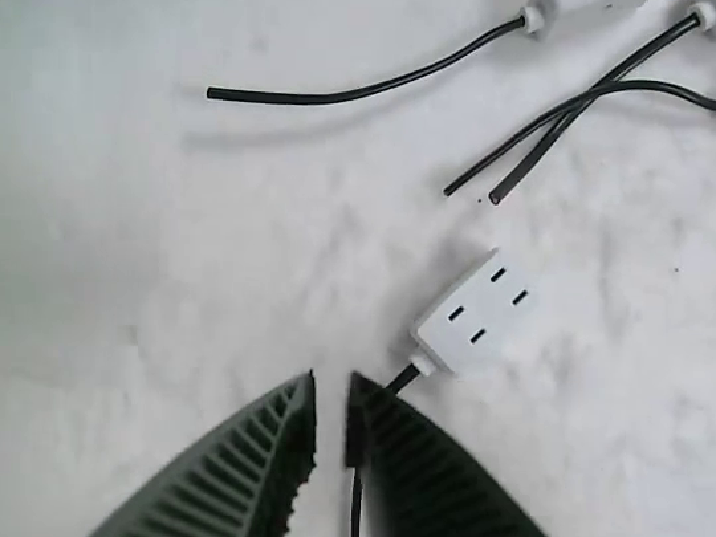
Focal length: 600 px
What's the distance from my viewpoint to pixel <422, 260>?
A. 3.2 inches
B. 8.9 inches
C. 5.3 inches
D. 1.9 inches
B
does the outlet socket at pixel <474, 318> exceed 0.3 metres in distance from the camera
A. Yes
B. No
B
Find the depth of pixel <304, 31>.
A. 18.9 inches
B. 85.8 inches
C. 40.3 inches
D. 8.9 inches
D
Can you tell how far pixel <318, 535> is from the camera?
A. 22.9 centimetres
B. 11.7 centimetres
A
